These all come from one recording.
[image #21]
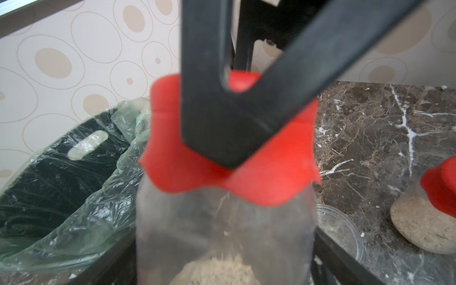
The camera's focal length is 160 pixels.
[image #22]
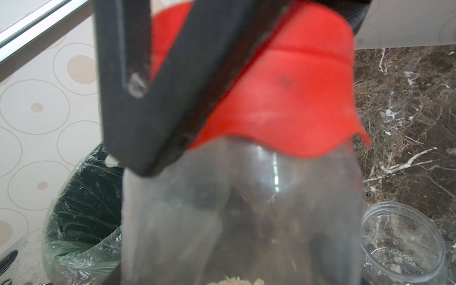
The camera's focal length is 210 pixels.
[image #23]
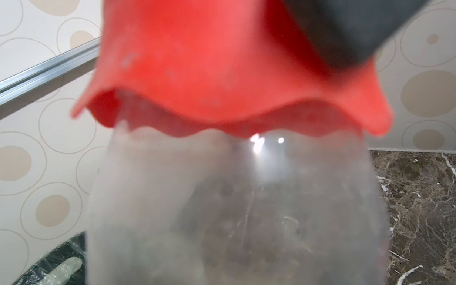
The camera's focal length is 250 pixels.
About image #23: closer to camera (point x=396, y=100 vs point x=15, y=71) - point x=15, y=71
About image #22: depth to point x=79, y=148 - 20 in
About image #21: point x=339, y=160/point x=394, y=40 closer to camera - point x=339, y=160
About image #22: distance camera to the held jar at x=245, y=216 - 2 in
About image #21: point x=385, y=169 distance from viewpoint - 12 in
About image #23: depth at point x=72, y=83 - 20 in
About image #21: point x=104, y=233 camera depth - 5 in
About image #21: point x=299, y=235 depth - 3 in
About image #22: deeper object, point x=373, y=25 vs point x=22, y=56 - point x=373, y=25
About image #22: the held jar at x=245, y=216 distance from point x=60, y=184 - 23 in
